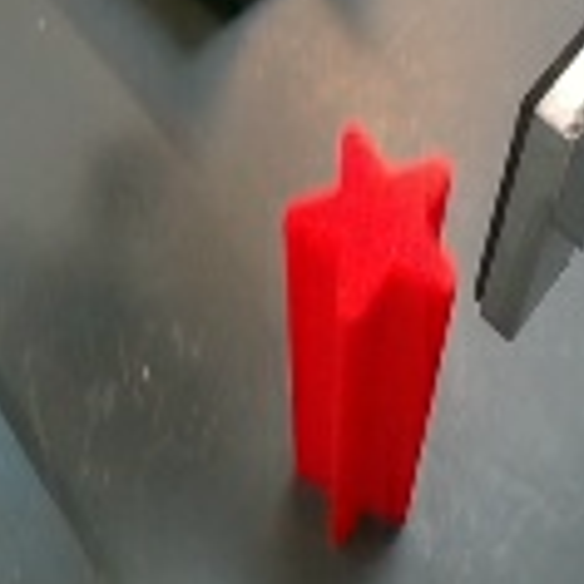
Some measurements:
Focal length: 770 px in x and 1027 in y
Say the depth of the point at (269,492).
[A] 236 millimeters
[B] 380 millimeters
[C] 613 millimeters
A

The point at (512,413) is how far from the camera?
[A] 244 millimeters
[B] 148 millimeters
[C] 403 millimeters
A

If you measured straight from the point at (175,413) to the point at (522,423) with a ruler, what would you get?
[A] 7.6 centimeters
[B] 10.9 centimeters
B

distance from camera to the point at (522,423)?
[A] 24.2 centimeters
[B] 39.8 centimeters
A

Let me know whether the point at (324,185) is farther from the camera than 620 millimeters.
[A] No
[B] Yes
A

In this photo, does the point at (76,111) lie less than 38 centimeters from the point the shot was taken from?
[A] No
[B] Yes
B

